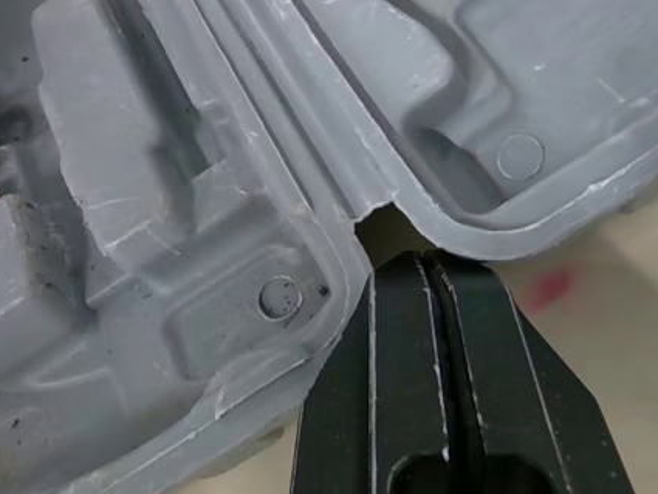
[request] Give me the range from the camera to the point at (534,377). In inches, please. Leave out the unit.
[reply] 2.6
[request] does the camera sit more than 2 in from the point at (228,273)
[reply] Yes.
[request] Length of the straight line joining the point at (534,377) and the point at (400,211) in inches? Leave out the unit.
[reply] 1.6
